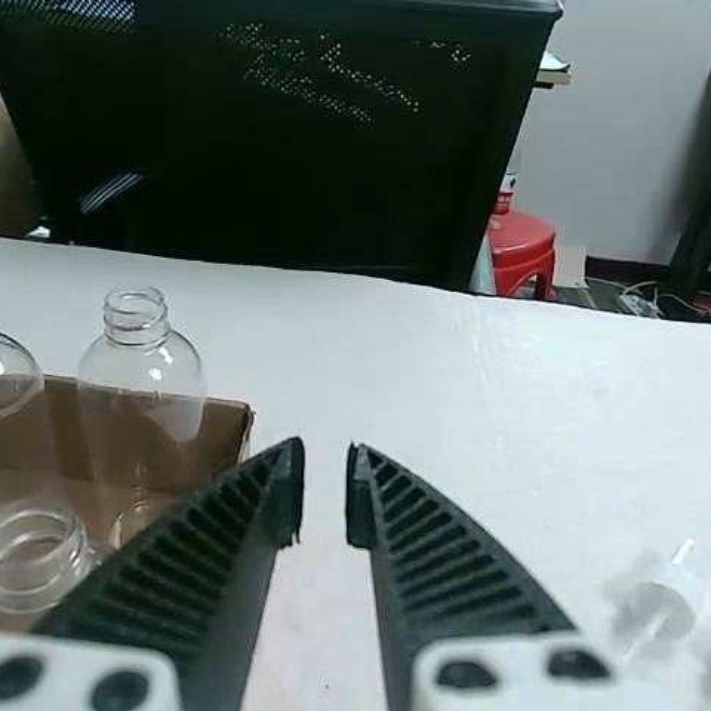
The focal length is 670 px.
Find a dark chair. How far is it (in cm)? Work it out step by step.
Position in the image: (301, 132)
Edge pixels: (22, 145), (513, 145)
Apparent size = 513 - 22 = 491 px
Physical size ≈ 45.2 cm
Distance = focal length * physical size / apparent size = 670 * 45.2 / 491 = 61.7 cm
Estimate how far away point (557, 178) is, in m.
2.28
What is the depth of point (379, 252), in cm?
66.3
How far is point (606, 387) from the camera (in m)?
0.43
